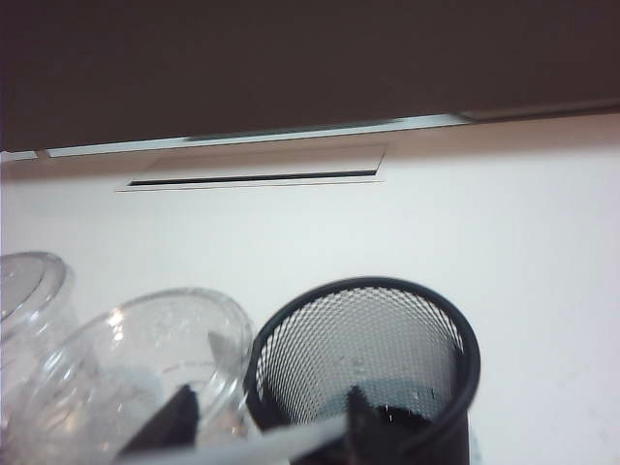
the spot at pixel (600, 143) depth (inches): 18.9
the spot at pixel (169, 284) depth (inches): 16.3
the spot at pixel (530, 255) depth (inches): 13.7
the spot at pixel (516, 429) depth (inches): 9.2
